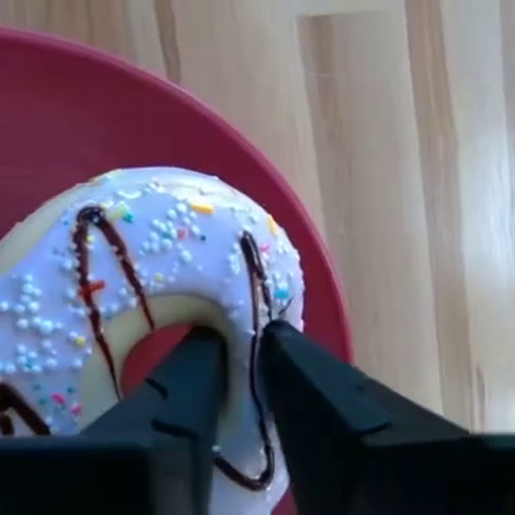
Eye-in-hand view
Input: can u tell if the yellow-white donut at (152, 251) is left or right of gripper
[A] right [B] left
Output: [B]
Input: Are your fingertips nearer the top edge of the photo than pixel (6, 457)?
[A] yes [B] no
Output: [A]
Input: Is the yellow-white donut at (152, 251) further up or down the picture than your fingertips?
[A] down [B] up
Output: [B]
